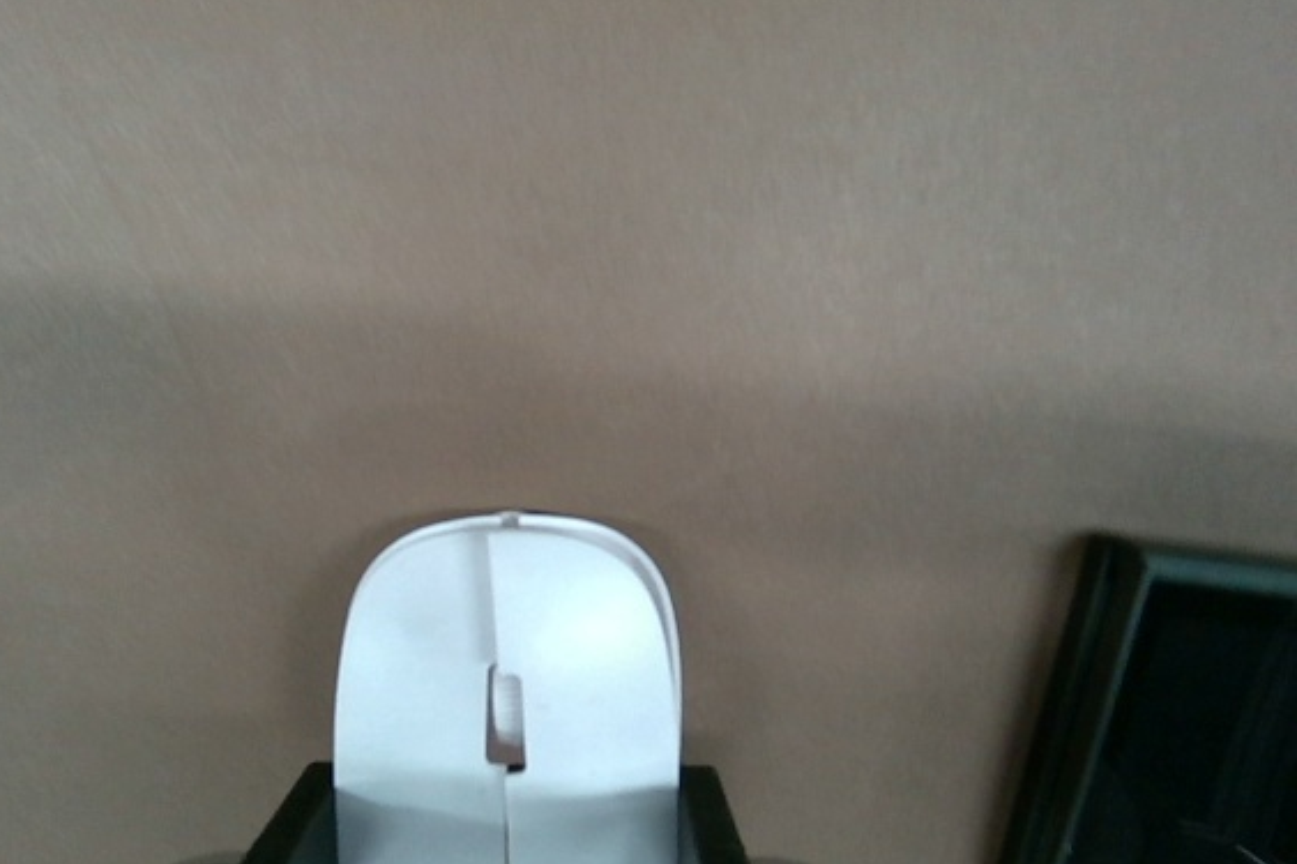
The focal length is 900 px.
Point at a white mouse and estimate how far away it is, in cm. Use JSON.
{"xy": [510, 683], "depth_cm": 14.5}
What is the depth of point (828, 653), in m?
0.158
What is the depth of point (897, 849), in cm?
16.6
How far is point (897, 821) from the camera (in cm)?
16.5
